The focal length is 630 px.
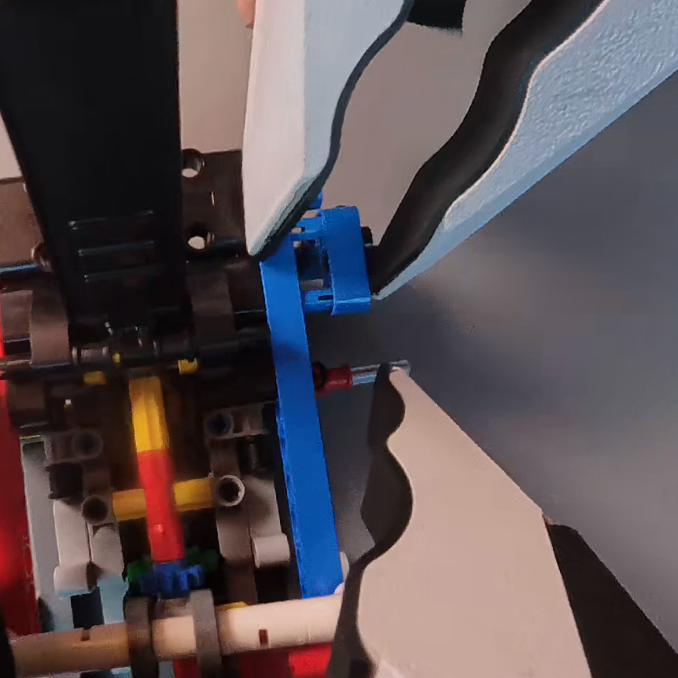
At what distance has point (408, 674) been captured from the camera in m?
0.068

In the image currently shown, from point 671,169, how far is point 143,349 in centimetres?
16.9

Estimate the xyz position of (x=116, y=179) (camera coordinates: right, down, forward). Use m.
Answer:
(-0.035, -0.024, 0.095)

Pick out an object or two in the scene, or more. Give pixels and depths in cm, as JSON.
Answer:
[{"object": "blue side beam", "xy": [298, 451], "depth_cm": 13.5}, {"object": "half-finished lego chassis", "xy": [155, 484], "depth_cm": 12.6}, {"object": "red side beam", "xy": [0, 484], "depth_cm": 11.6}]

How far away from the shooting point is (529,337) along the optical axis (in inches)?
7.96

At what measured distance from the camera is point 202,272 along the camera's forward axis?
134mm

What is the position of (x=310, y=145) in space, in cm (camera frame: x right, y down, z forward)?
(-0.7, -3.2, 11.5)

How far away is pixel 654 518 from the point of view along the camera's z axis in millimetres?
199

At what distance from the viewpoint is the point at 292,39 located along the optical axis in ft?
0.352

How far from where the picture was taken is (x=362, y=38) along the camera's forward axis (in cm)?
10.8

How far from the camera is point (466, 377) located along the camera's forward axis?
0.641ft

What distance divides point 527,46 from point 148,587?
0.117 metres

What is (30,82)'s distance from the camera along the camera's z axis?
7.6 cm
